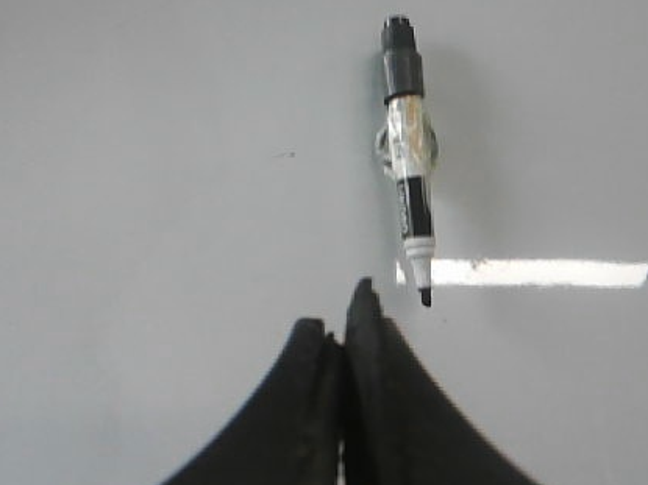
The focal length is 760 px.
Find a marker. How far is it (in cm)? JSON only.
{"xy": [411, 134], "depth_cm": 35.6}
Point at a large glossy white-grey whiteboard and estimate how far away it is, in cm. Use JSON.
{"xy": [113, 77], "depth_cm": 38.5}
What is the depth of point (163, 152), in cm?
37.9
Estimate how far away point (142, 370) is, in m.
0.36
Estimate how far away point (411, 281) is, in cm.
36.8
